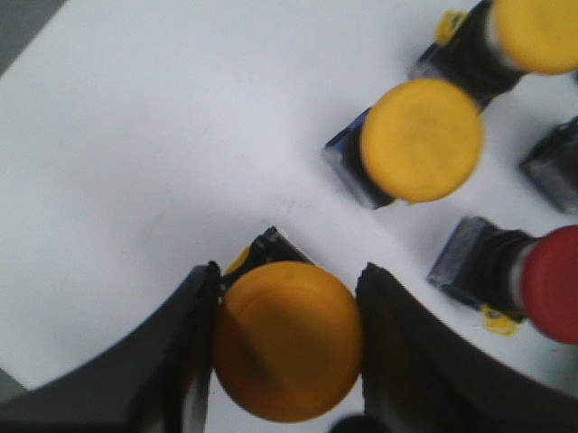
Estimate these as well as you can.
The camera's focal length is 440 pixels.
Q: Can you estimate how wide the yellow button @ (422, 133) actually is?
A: For the yellow button @ (422, 133), the width is 4.0 centimetres.
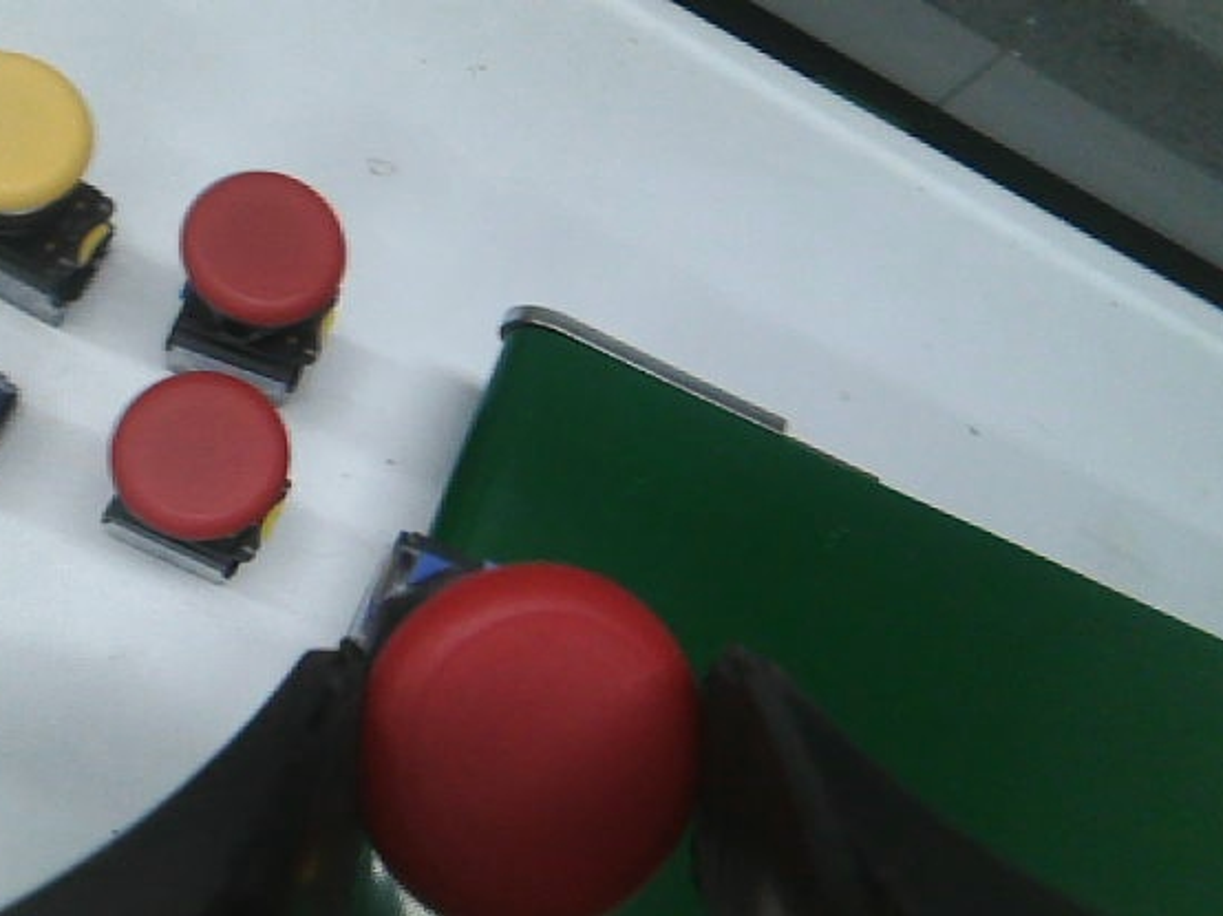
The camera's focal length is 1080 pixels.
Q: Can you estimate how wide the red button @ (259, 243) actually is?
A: For the red button @ (259, 243), the width is 3.7 centimetres.
